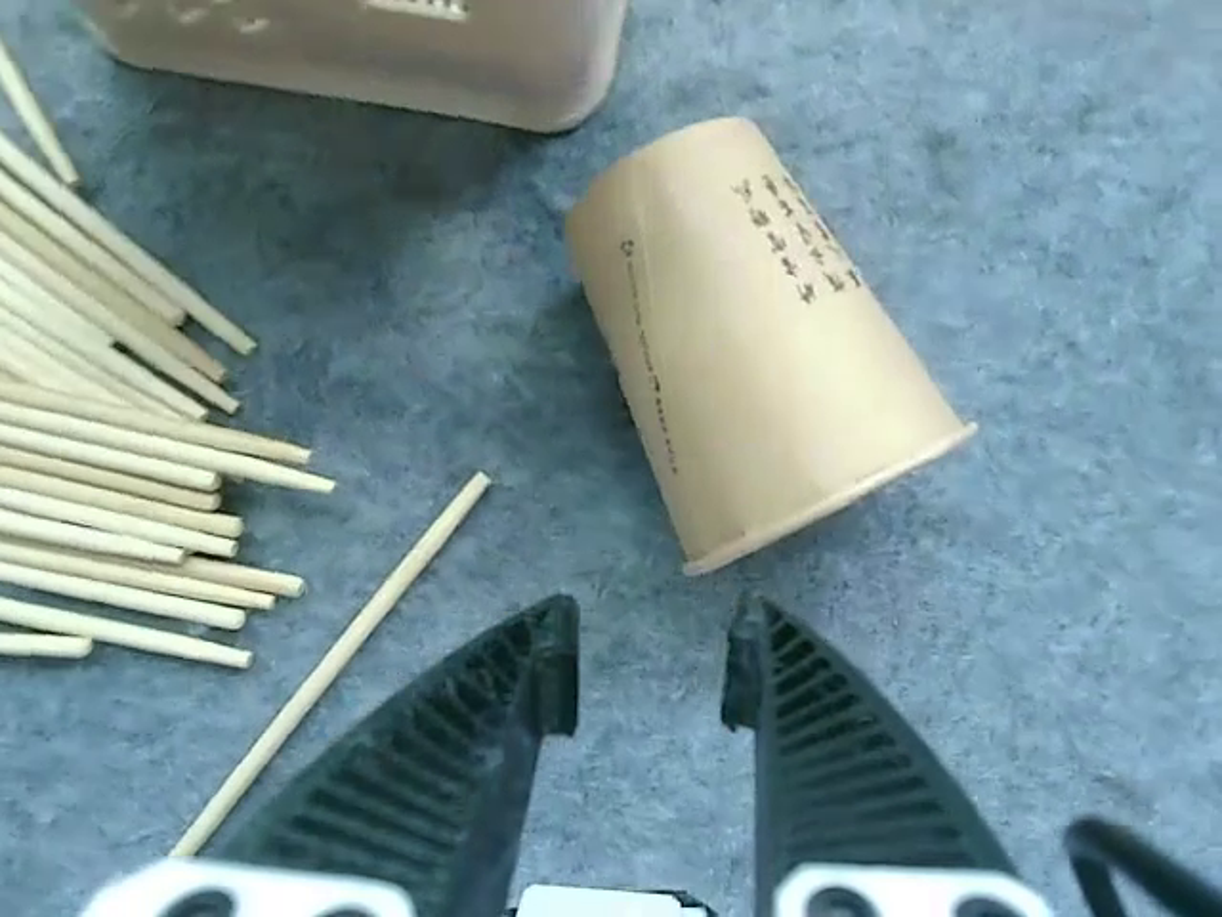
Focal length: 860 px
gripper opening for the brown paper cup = 58 millimeters
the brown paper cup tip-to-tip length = 88 millimeters
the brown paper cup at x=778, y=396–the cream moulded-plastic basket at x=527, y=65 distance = 108 millimeters
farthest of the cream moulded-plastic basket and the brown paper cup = The cream moulded-plastic basket
